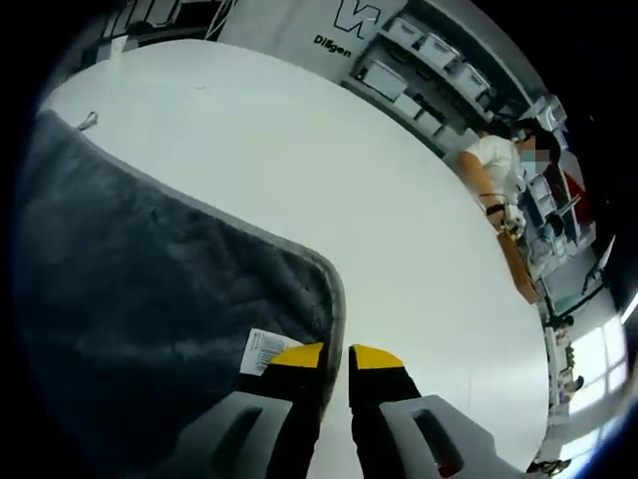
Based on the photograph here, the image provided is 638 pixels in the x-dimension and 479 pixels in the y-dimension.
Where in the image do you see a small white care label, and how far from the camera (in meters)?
(265,351), 0.097 meters

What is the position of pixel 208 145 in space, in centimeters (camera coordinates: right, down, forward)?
(-11.2, -9.6, 15.4)

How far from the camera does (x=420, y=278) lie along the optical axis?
0.203 m

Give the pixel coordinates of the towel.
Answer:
[150, 289]

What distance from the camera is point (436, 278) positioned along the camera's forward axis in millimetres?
221

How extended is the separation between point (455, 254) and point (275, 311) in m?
0.285

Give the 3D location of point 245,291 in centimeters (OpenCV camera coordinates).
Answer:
(-4.8, 2.4, 11.0)

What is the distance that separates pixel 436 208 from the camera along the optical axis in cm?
34.5

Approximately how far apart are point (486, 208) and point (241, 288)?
3.318ft

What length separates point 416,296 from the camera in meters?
0.185

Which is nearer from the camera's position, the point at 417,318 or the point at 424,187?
the point at 417,318

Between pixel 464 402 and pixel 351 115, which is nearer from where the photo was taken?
pixel 464 402

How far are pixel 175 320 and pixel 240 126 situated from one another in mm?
207

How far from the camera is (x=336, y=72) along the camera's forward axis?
1.691m

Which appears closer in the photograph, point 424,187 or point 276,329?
point 276,329

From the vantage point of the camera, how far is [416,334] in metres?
0.160

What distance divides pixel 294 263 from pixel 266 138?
153mm

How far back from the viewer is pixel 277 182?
6.77 inches

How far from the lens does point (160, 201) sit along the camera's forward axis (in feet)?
0.347
